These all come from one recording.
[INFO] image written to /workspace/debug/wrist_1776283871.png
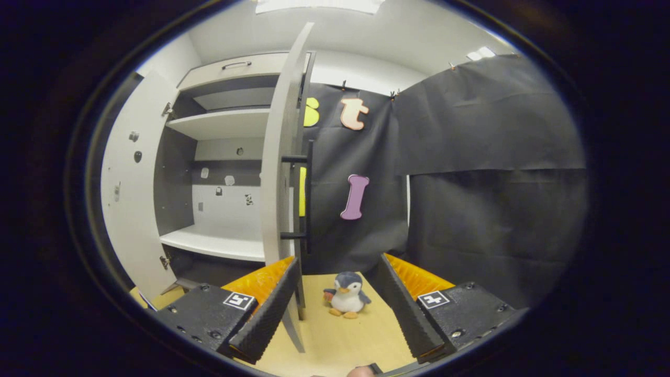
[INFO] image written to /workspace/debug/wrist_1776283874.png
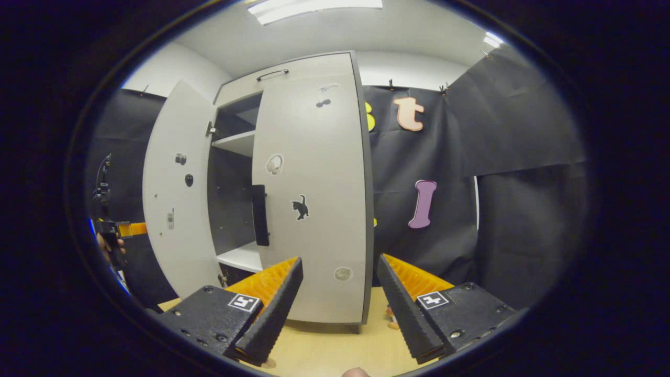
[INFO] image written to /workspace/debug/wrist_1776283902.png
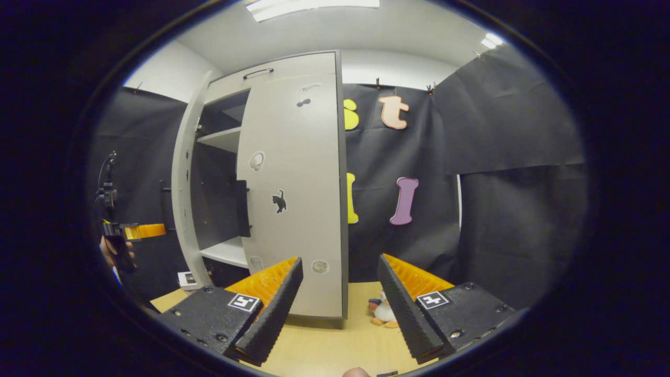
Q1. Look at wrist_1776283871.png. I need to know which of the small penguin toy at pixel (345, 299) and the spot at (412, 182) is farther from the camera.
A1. The spot at (412, 182) is more distant.

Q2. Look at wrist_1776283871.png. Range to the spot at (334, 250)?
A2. I'd say 99.9 centimeters.

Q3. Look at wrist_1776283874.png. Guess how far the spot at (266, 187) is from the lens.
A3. Looks like 38.2 centimeters.

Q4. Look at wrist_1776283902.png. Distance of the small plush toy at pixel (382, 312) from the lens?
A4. It's 48.8 centimeters away.

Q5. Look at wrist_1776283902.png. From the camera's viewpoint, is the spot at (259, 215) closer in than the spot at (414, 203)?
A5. Yes.

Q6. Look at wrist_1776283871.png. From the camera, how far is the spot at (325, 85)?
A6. It's about 93.4 centimeters away.

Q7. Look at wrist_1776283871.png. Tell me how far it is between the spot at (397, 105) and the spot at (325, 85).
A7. That's roughly 52.5 centimeters.

